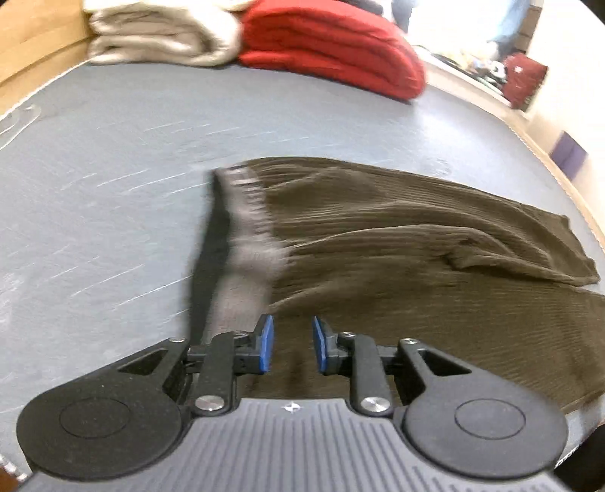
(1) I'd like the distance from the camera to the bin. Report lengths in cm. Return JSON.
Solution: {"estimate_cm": null}
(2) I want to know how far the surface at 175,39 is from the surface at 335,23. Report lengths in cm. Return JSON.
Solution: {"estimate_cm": 46.6}
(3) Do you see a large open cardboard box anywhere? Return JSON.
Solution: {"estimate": false}
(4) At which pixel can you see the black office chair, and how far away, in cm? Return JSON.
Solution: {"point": null, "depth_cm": null}
